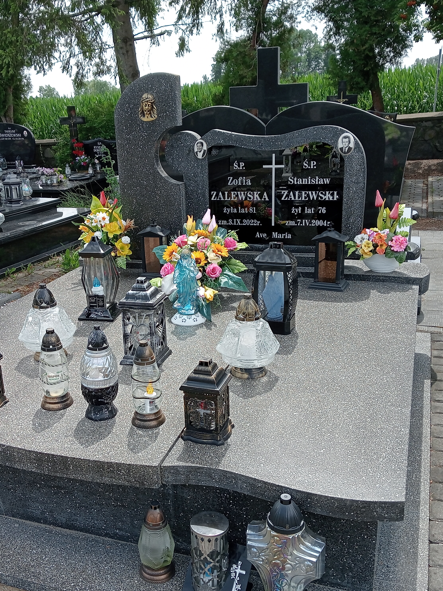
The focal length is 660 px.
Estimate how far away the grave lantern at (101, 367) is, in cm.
223.3
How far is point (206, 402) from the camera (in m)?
1.864
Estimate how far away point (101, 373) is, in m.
2.169
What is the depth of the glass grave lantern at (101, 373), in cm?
223.3
